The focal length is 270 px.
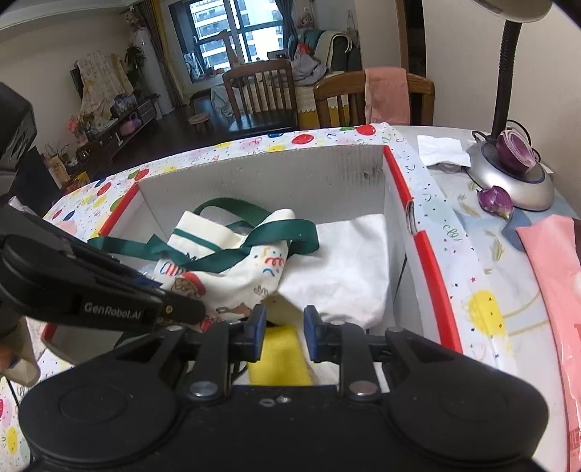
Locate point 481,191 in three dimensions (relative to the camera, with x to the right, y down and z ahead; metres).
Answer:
(0.265, -0.076, 0.291)

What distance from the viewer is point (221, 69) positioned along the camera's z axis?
342.2 cm

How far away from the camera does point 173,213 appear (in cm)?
30.2

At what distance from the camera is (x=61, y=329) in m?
0.154

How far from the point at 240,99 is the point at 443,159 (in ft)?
5.398

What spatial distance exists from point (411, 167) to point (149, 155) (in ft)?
10.066

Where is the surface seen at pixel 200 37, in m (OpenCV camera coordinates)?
(-1.477, -3.647, 3.455)

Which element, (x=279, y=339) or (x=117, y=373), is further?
(x=279, y=339)

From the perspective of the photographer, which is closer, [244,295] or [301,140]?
[244,295]

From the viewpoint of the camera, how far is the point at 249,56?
3.746 m

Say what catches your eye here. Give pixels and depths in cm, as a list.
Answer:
- white cloth (341, 269): 18.9 cm
- yellow cloth (280, 363): 17.4 cm

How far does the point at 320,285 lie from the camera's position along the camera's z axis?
0.599 feet

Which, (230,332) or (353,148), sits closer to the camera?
(230,332)

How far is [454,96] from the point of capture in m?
0.623

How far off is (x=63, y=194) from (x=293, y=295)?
2755 mm

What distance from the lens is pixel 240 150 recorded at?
1.662ft

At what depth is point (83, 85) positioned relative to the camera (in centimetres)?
222.7

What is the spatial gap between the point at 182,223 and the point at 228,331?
0.178m
